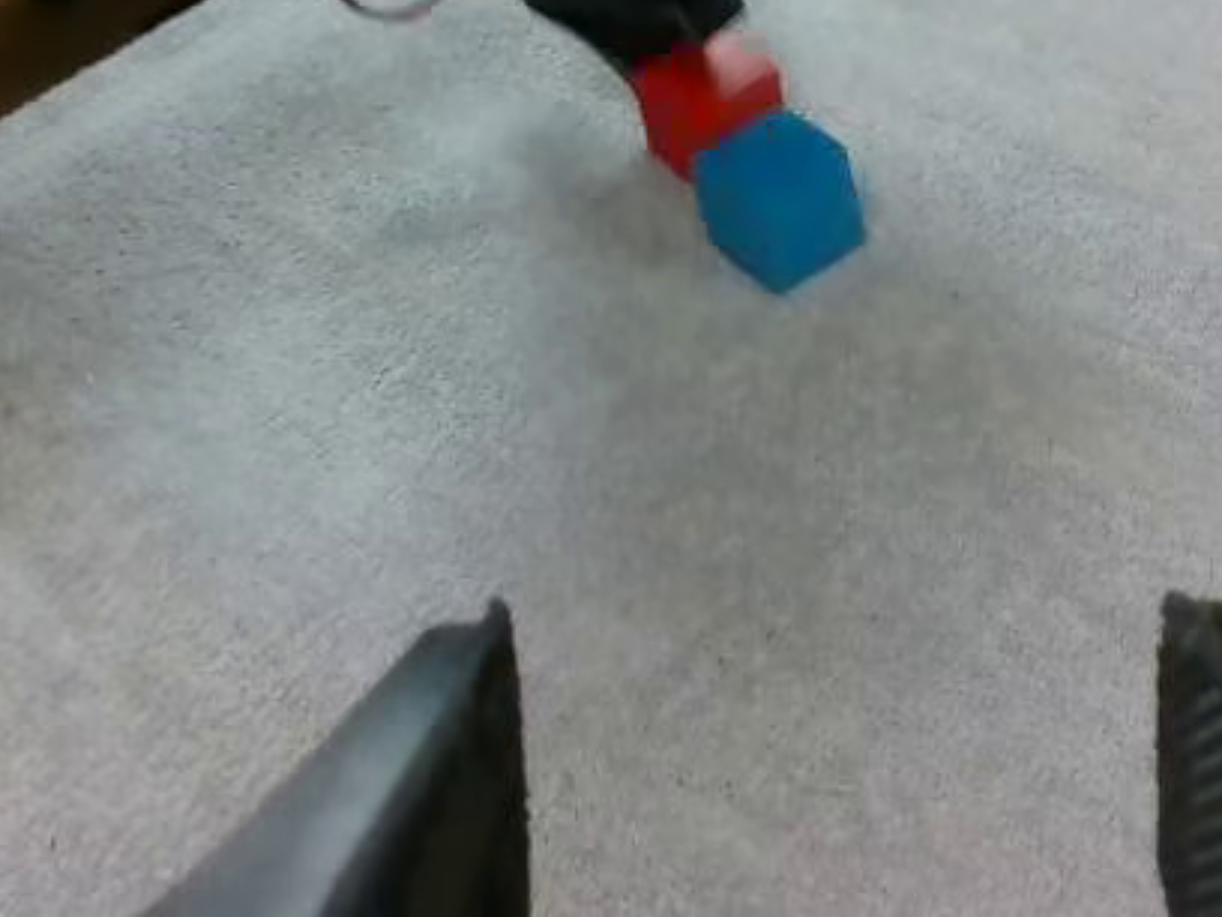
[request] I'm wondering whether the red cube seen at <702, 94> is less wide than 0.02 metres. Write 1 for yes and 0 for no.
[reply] 0
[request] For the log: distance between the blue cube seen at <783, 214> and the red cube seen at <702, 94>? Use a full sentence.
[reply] Measured in 3D, the distance from the blue cube seen at <783, 214> to the red cube seen at <702, 94> is 0.060 metres.
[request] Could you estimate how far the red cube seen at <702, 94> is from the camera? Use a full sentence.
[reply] Seen from the camera, the red cube seen at <702, 94> lies at a depth of 0.624 metres.
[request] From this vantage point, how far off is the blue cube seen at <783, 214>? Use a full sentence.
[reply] The distance from the camera to the blue cube seen at <783, 214> comes out to 0.591 metres.
